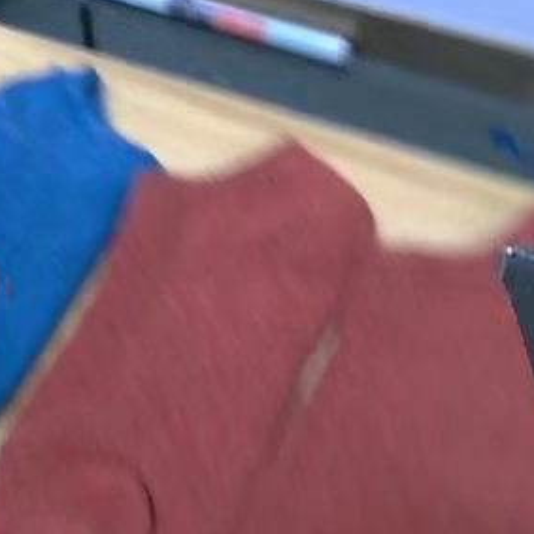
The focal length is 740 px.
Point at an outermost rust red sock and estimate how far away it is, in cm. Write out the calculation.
Position in the image: (134, 450)
Edges: (71, 343), (278, 438)
Apparent size = √((278 − 71)² + (438 − 343)²) = 228 px
Physical size ≈ 7.9 cm
Distance = focal length × physical size ÷ apparent size = 740 × 7.9 ÷ 228 = 25.6 cm
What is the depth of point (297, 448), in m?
0.237
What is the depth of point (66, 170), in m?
0.308
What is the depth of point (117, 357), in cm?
26.4
